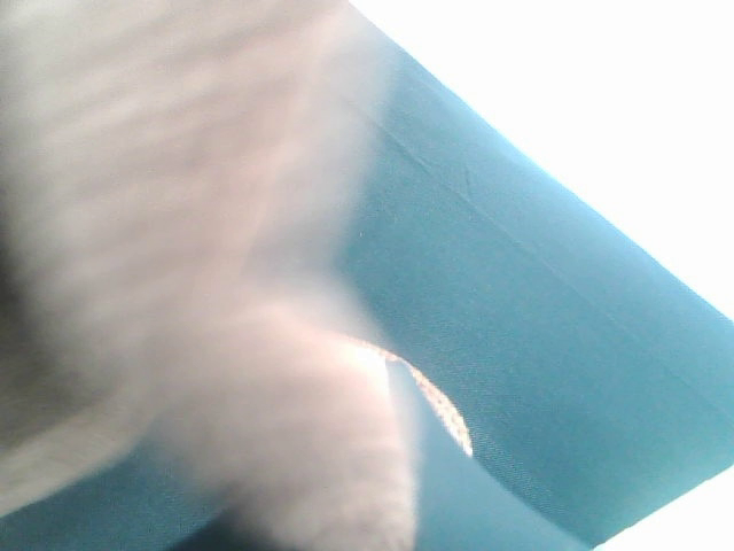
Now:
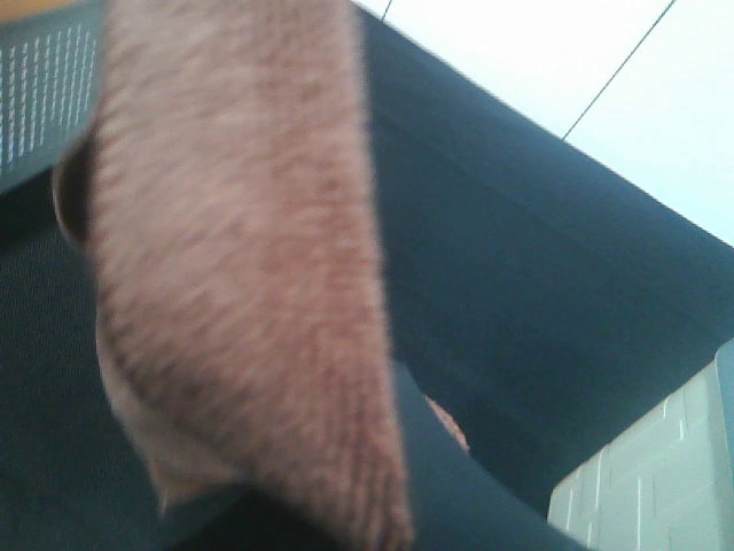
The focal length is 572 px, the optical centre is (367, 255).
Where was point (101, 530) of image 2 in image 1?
out of view
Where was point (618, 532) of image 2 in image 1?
out of view
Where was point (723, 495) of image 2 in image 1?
out of view
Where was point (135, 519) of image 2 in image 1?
out of view
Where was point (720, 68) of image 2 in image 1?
out of view
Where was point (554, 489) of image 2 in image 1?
out of view
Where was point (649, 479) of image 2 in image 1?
out of view
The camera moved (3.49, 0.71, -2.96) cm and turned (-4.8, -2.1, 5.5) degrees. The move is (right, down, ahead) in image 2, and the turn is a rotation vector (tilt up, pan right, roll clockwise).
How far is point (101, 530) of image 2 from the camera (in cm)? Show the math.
Same point in image 1: out of view, so can't triangulate
Depth by eye ≈ 31.7 cm
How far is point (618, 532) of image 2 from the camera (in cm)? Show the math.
Same point in image 1: out of view, so can't triangulate
Depth by eye ≈ 32.9 cm
